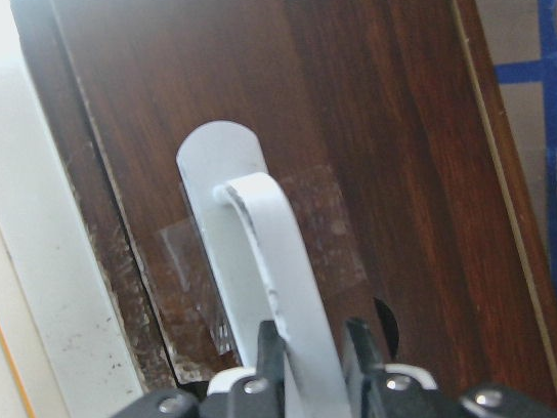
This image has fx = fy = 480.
Query: What distance is there between the spot at (326, 325) and the spot at (82, 238)?
A. 0.197 m
B. 0.107 m
C. 0.360 m
D. 0.661 m
Result: B
Query: Let me know the depth of the spot at (414, 149).
A. 0.115 m
B. 0.318 m
C. 0.162 m
D. 0.227 m
Result: D
Query: Relative to the camera, is the spot at (326, 325) nearer than the spot at (82, 238)?
A. No
B. Yes
Result: B
Query: Depth of the spot at (70, 50) from the viewer?
A. 0.179 m
B. 0.098 m
C. 0.030 m
D. 0.054 m
Result: A
Query: Find the distance between the spot at (65, 348) and the camera.
A. 0.189 m
B. 0.117 m
C. 0.072 m
Result: A
Query: Check whether the distance from the camera to the spot at (18, 93) is below 0.4 m.
A. No
B. Yes
Result: B
Query: Roughly how far is the spot at (18, 93) from the spot at (70, 50) in the actual scene?
A. 0.074 m
B. 0.046 m
C. 0.119 m
D. 0.028 m
Result: D
Query: What depth would a depth sensor at the camera report for the spot at (5, 399)?
A. 0.318 m
B. 0.183 m
Result: B
